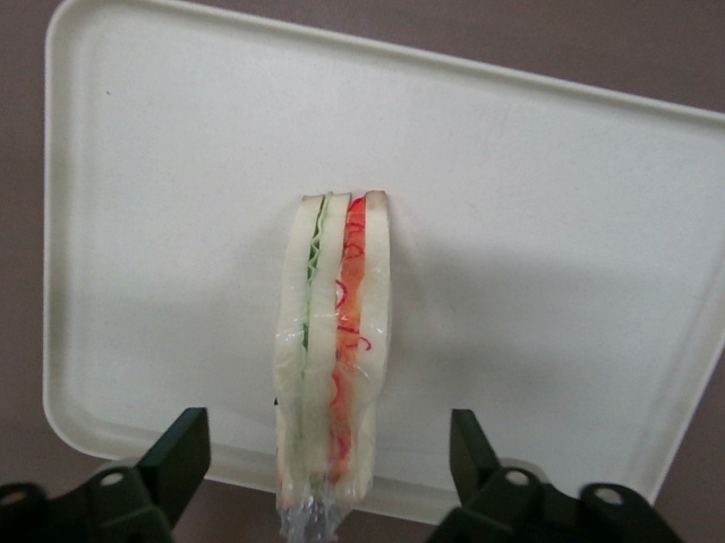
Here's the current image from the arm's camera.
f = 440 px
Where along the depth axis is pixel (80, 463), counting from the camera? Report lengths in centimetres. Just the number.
29.0
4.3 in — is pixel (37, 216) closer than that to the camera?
no
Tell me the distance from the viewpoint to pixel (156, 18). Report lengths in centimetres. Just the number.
22.0
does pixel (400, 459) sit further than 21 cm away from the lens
yes
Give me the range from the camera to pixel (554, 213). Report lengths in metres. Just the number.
0.233
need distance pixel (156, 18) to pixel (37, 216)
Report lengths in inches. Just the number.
5.1
